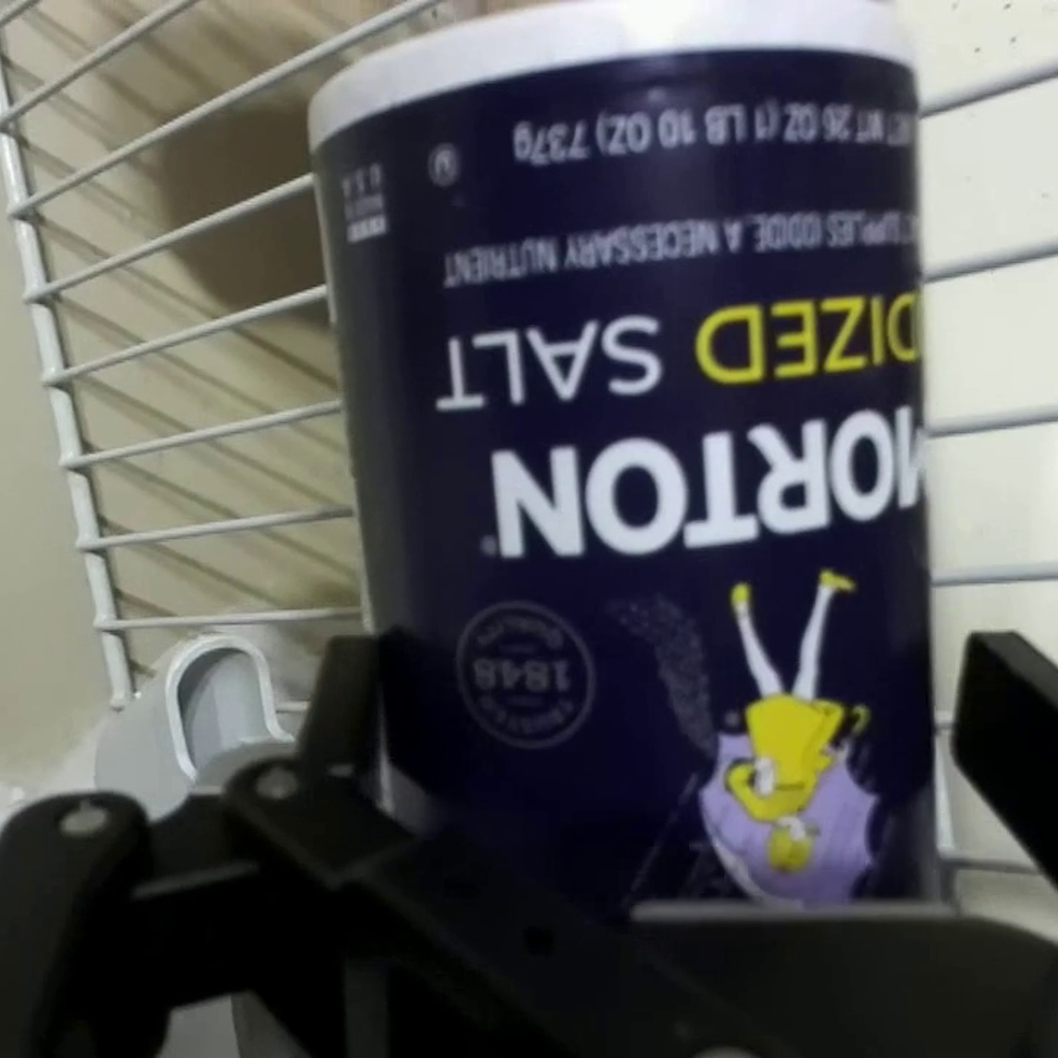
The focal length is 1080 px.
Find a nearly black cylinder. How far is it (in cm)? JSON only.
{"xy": [619, 171], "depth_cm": 11.9}
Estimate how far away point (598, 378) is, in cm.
12.3
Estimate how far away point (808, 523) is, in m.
0.13
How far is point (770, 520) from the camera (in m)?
0.13
